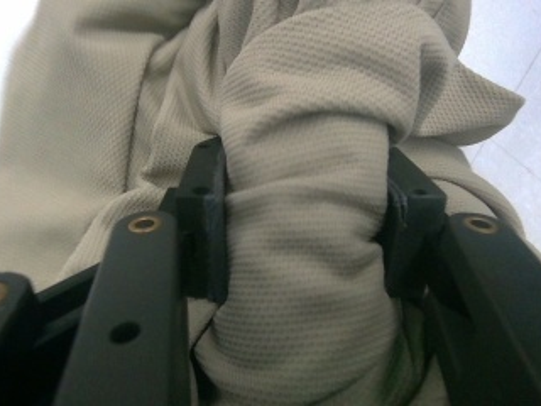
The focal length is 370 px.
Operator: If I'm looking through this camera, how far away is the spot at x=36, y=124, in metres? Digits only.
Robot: 0.112
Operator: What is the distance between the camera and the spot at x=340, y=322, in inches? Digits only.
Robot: 3.1
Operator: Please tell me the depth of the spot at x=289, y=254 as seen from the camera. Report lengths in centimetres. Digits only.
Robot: 7.9
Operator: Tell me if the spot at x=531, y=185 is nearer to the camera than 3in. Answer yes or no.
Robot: No.
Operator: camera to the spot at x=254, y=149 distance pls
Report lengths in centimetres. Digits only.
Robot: 8.2
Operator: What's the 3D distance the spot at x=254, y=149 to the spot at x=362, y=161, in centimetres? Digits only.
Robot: 2.4
